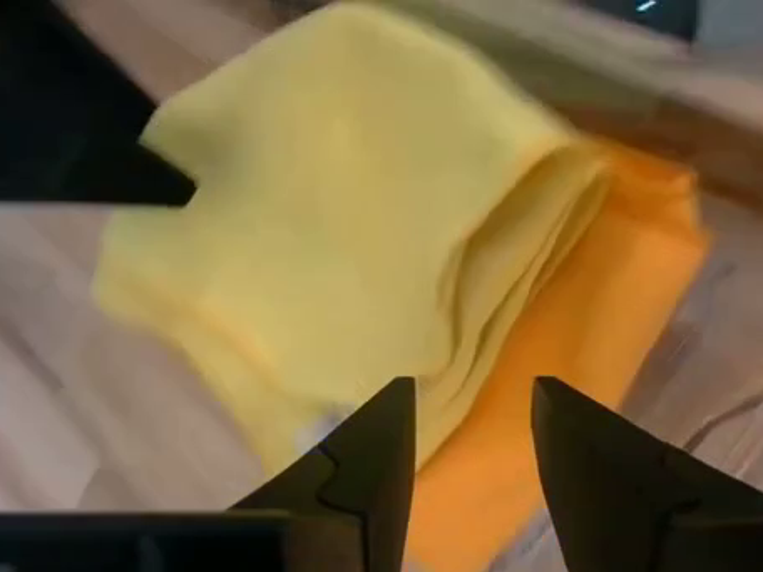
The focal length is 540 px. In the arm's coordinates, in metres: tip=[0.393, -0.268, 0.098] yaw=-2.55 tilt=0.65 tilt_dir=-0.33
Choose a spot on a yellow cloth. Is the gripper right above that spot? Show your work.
Yellow cloth: at (399, 198)
Spot straight below the gripper: (569, 388)
Gap right in the picture ≈ -0.043 m
Gap up in the picture ≈ 0.061 m
Picture right, in the arm's axes = (cos(yaw), sin(yaw)) = (cos(-2.55), sin(-2.55)) = (-0.830, -0.558)
Picture up, in the arm's axes = (-sin(yaw), cos(yaw)) = (0.558, -0.830)
Move = gap right × picture right + gap up × picture up = -0.043 × (-0.830, -0.558) + 0.061 × (0.558, -0.830) = (0.070, -0.027) m
New position = tip + move = (0.393, -0.268) + (0.070, -0.027) = (0.463, -0.295) m
Length of the move = √(0.070² + (-0.027)²) = 0.075 m
Lined up (within 0.02 m)? 0.075 ≥ 0.02, so no
